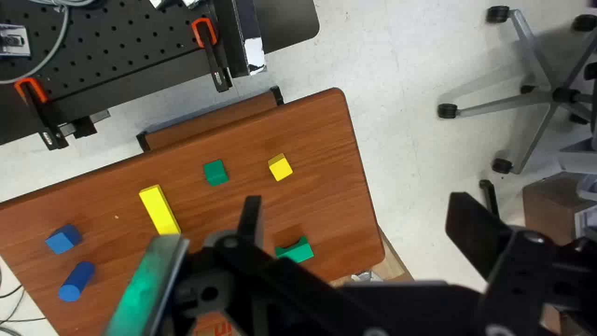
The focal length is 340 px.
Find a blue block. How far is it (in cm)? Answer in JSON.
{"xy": [65, 238], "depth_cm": 51.3}
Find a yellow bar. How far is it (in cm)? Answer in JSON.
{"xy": [152, 195], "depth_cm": 52.7}
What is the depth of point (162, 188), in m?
0.544
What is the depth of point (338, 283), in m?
0.673
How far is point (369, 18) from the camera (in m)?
1.268
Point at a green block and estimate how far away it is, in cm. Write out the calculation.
Pixel: (216, 176)
Edges: (211, 162), (219, 183)
Span in the image = sqrt((219 - 211)^2 + (183 - 162)^2) = 22 px
True span: about 3.6 cm
Distance from the camera = focal length * true span / span in the image = 340 * 3.6 / 22 = 55.6 cm
